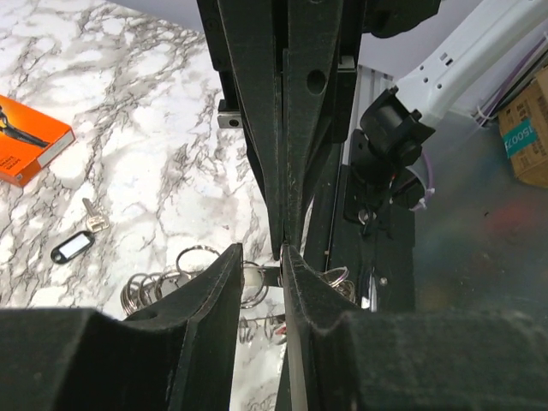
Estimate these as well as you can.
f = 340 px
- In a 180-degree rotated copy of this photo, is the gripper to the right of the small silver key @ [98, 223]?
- no
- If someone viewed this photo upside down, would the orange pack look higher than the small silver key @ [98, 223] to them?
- no
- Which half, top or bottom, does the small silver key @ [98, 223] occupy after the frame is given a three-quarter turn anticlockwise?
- top
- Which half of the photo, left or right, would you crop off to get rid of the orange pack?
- left
